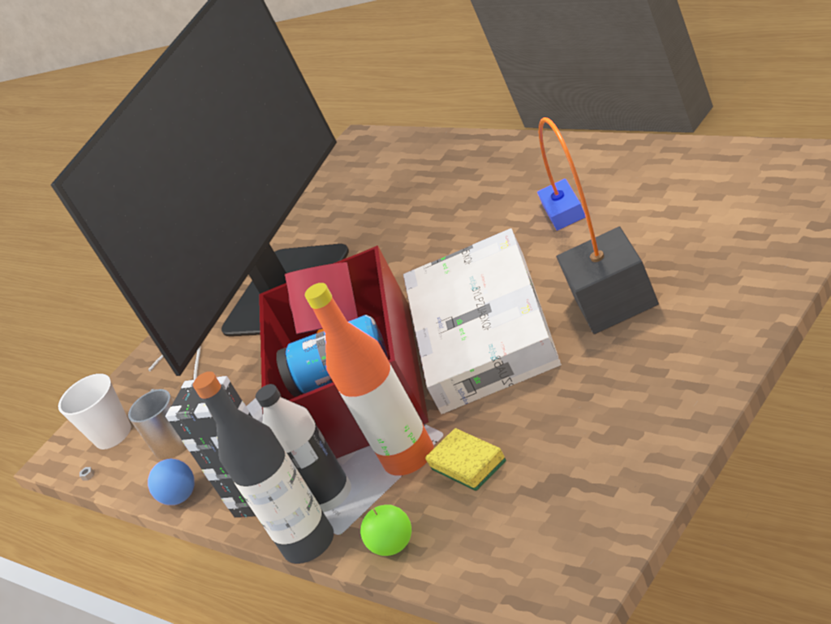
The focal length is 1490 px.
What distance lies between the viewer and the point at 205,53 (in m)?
2.354

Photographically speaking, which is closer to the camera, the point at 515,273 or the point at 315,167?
the point at 515,273

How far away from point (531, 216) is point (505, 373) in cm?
40.6

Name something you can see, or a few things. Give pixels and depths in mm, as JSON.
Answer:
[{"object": "bottle", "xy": [305, 448], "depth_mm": 1968}, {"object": "mug", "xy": [334, 283], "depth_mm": 2142}]

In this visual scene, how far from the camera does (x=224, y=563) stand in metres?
3.058

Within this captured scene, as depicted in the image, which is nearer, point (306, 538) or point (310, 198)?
point (306, 538)

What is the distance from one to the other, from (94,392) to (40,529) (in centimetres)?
114.4

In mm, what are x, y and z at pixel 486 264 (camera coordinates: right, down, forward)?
(106, -71, 2235)

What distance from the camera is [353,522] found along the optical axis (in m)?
1.990

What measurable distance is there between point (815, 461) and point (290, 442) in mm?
1101

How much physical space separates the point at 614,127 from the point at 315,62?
138.2 cm

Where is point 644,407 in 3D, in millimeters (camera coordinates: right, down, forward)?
(297, 124, 1934)

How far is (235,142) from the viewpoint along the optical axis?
94.77 inches

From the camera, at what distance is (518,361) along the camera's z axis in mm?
2055

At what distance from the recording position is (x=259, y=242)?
2.446 metres

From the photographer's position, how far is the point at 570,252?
2.120 metres

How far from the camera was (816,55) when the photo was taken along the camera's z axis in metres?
3.636

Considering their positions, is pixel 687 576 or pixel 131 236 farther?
pixel 687 576
